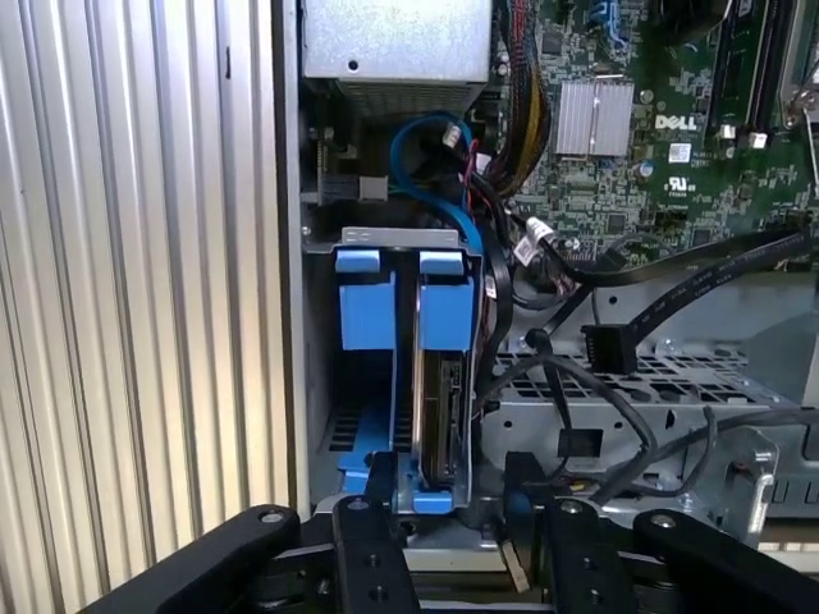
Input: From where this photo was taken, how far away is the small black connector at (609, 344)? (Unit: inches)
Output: 5.6in
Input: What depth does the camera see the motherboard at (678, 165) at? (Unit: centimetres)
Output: 31.8cm
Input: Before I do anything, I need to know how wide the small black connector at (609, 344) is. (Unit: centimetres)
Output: 1.3cm
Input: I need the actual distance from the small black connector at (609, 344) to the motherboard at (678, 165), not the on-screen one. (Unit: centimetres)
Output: 23.2cm
